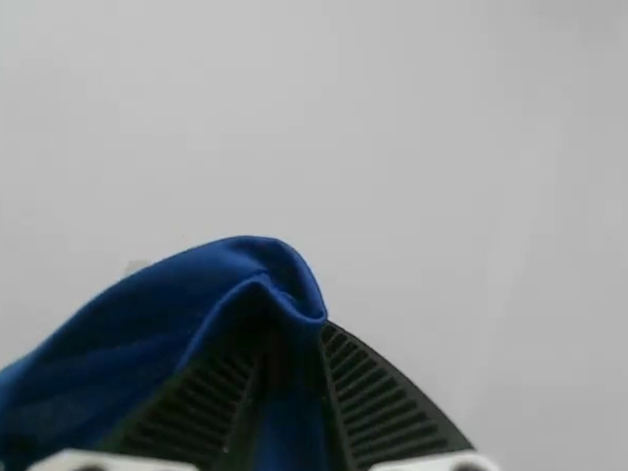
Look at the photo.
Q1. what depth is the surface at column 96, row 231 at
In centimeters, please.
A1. It's roughly 49.2 cm from the lens.

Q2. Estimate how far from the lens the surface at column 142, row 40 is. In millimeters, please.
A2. Its depth is about 500 mm.

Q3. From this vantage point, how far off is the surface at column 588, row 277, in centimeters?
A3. Its depth is about 60.5 cm.

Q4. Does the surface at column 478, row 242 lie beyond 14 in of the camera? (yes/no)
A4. yes

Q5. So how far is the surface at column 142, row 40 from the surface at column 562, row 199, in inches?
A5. They're about 20.7 in apart.

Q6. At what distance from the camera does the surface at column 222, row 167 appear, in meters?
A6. Estimated at 0.523 m.

